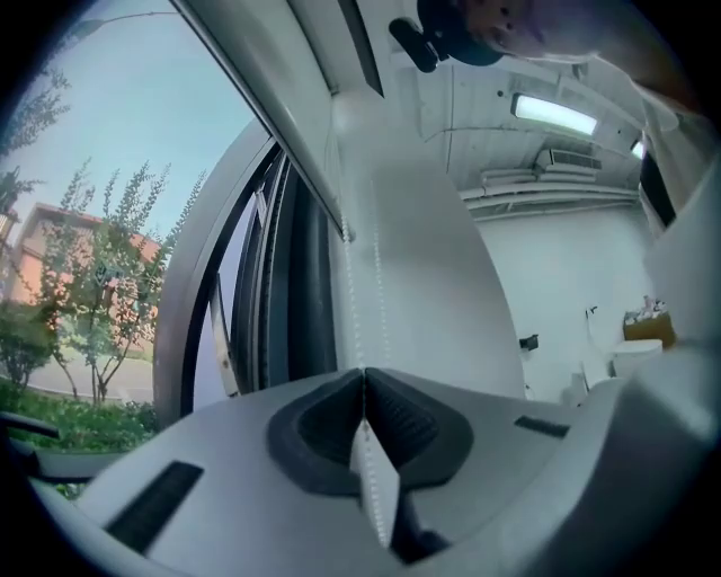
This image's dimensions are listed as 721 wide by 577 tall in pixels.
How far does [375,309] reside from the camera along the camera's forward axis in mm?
218

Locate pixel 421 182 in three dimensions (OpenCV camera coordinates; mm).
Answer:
(106, -183, 258)

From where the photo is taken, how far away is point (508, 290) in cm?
149.4

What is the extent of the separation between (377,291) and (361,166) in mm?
275

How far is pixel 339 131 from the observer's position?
0.396 meters

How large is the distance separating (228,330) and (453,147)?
6.706ft

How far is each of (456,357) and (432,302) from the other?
0.072 metres

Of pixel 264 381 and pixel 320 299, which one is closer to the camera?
pixel 264 381

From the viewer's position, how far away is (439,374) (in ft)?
0.567

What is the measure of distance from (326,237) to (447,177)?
0.235 meters

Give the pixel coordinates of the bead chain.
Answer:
(353, 300)

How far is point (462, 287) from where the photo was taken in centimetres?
19.3

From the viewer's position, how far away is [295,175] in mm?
265

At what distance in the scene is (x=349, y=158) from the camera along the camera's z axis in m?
0.332

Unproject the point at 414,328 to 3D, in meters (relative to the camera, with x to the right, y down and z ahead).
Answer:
(0.065, 0.050, 0.198)

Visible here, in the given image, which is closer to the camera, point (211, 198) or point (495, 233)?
point (211, 198)

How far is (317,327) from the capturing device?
19.4 cm
